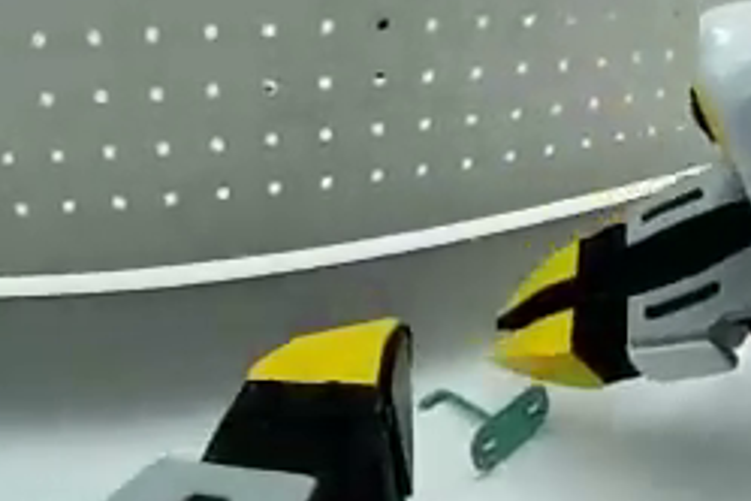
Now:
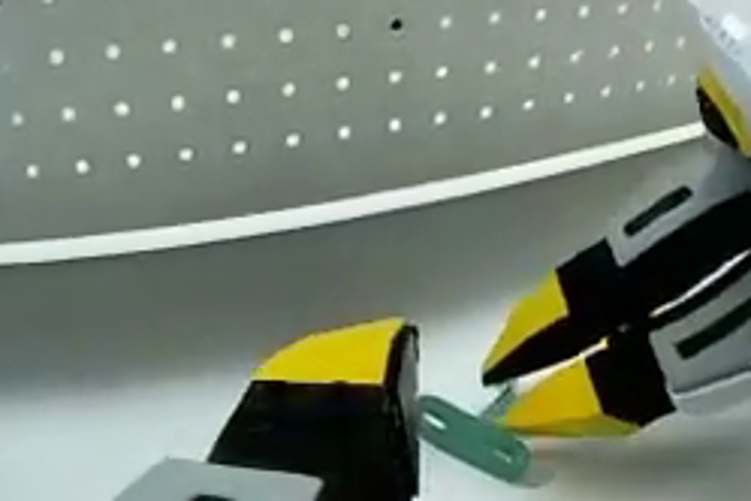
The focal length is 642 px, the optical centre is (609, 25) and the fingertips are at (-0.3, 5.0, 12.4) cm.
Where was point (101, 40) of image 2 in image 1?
[90, 85]
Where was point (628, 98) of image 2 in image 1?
[608, 149]
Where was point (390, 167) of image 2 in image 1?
[373, 216]
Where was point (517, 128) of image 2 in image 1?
[498, 179]
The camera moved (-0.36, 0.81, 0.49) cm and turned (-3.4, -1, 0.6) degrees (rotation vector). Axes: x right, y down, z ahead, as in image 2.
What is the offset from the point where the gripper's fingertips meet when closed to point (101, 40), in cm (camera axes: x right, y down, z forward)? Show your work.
In image 1: (90, 85)
Lens distortion: too large to triangulate
Depth by eye: about 19.3 cm
Right of the camera: about -19.9 cm
Down from the camera: about 0.6 cm
From the fingertips = (right, down, depth) - fingertips = (-19.9, 0.6, 19.3) - (-0.3, 5.0, 12.4) = (-19.6, -4.4, 6.9) cm
Would closing now pinch that exact spot? no
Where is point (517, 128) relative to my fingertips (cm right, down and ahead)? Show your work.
In image 1: (498, 179)
Lens distortion: too large to triangulate
Depth by eye: about 34.0 cm
Right of the camera = (x - centre x) * depth / focal length = (517 - 609) * 34.0 / 642 = -4.9 cm
Down from the camera = (y - centre y) * depth / focal length = (128 - 25) * 34.0 / 642 = 5.5 cm
From the fingertips = (right, down, depth) - fingertips = (-4.9, 5.5, 34.0) - (-0.3, 5.0, 12.4) = (-4.6, 0.5, 21.6) cm
Would closing now pinch that exact spot? no
